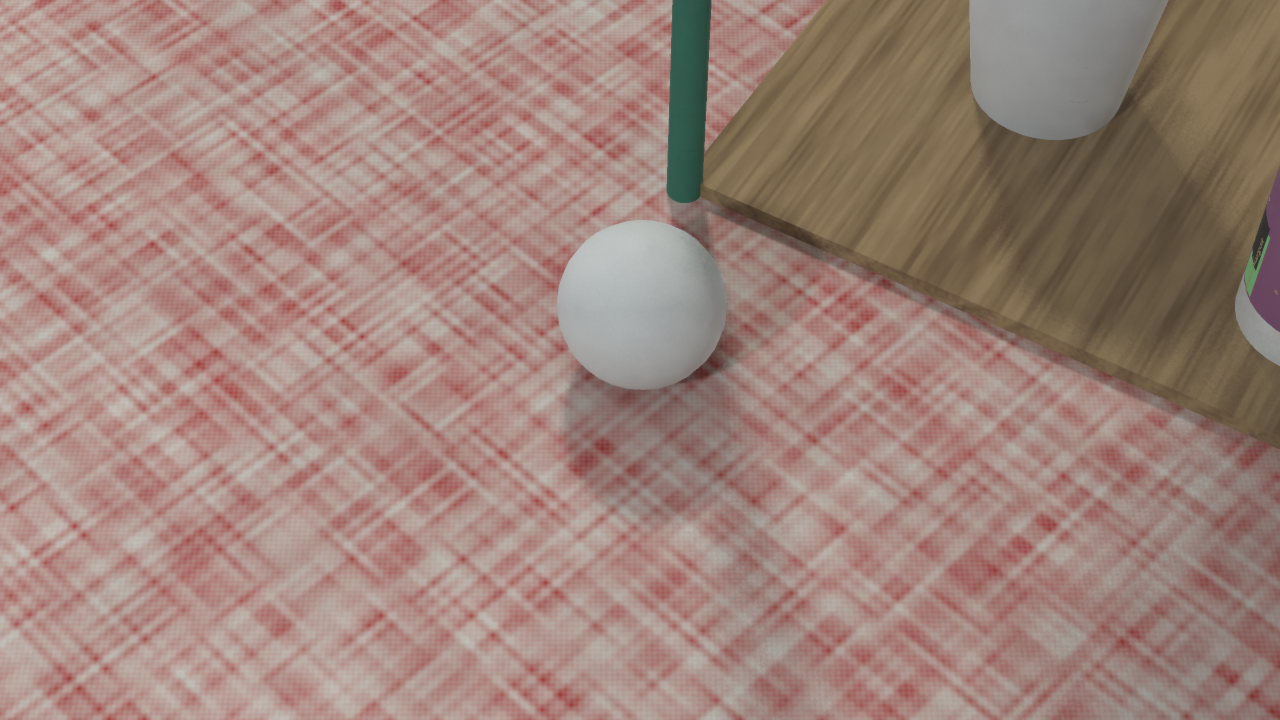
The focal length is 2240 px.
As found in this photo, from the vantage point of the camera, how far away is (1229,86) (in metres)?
0.850

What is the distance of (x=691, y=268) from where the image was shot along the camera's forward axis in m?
0.729

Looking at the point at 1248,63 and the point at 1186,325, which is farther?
the point at 1248,63

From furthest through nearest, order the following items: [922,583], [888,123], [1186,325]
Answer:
[888,123]
[1186,325]
[922,583]

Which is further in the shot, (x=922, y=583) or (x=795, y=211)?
(x=795, y=211)

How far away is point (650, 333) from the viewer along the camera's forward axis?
723 millimetres

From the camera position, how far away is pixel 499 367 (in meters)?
0.769

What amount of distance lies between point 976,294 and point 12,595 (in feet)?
1.111

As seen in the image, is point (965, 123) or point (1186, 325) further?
point (965, 123)

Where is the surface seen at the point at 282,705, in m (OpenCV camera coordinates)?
(-0.109, 0.105, 0.685)

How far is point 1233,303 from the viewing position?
78.2cm

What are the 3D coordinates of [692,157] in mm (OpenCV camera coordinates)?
(19, -72, 800)

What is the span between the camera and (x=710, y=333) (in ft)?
2.413

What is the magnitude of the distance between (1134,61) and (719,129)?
0.504 feet

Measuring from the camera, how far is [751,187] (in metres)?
0.814

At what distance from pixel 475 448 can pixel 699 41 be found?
6.16 inches

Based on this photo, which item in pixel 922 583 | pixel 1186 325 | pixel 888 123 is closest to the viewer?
pixel 922 583

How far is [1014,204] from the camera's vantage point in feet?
2.659

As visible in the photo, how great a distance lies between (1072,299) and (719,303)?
0.435ft

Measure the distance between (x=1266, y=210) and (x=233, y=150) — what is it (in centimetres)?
37.0

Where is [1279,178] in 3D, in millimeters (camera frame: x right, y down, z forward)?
(208, -59, 728)

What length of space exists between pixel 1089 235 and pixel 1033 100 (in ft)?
0.178

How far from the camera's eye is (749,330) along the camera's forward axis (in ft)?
2.560
